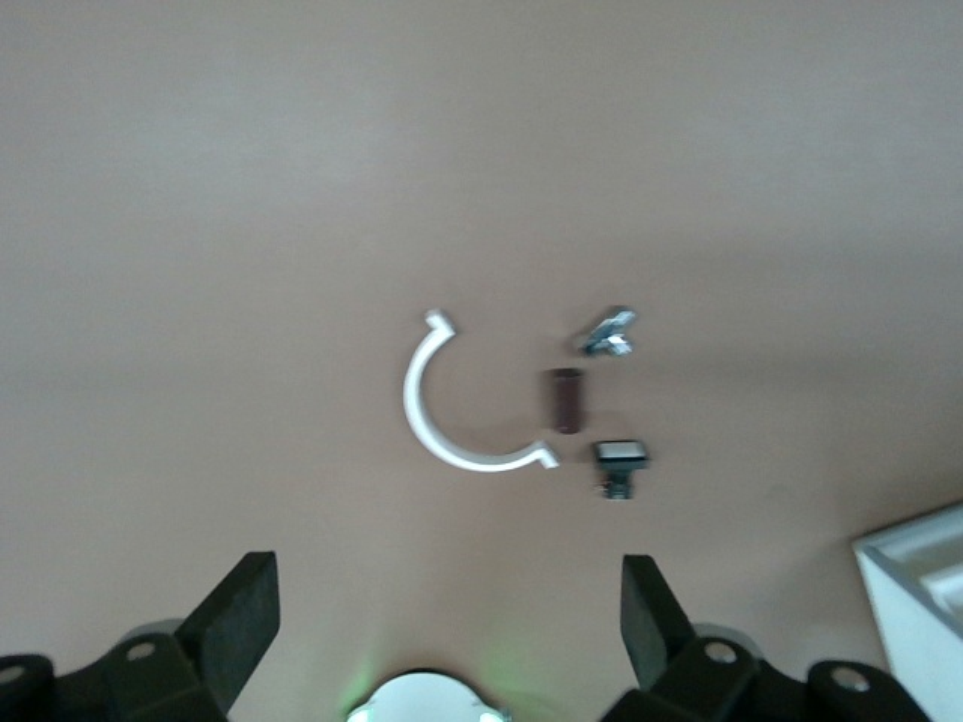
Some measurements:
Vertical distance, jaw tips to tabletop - 16.8in
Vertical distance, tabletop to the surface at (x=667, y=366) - 0.0in
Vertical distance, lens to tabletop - 22.2in
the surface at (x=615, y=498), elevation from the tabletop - 0.6in
